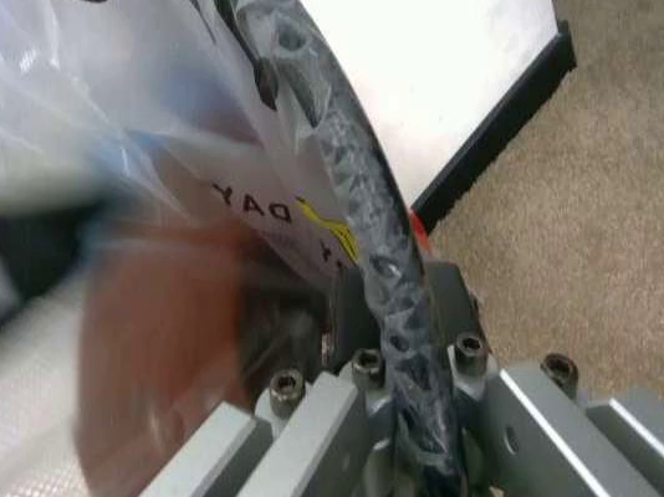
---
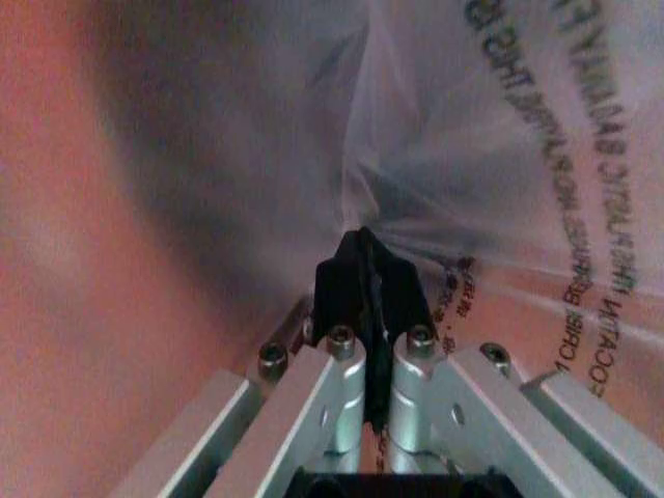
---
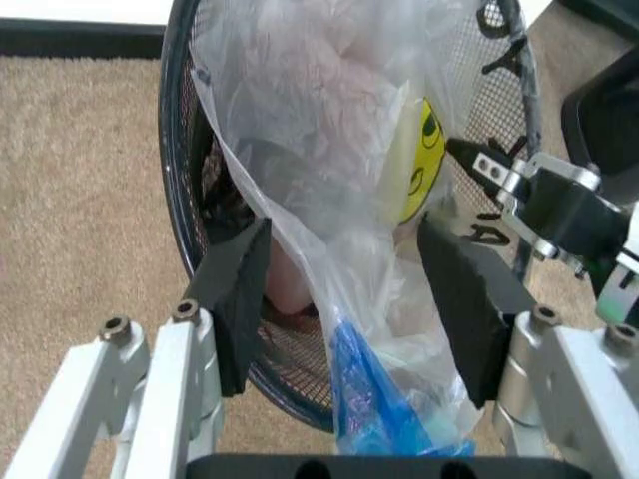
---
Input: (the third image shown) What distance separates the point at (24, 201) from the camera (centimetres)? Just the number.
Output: 41.2
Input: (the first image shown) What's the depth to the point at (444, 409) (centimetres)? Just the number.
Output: 8.5
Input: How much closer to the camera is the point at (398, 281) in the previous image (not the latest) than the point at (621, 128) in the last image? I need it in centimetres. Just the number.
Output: 52.6
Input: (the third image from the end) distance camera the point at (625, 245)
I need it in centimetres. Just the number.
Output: 39.5
